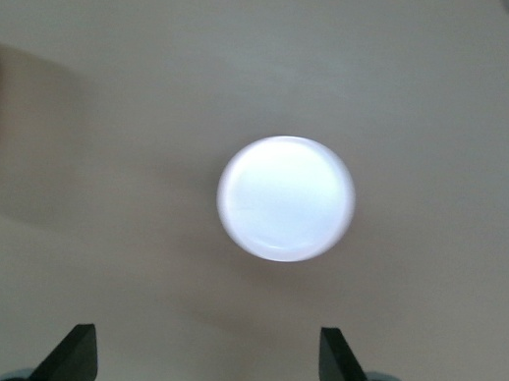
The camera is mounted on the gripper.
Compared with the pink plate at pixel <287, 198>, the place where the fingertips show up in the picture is lower.
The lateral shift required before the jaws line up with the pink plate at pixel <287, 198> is 8.8 cm to the right.
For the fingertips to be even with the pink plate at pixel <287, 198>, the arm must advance 39.7 cm.
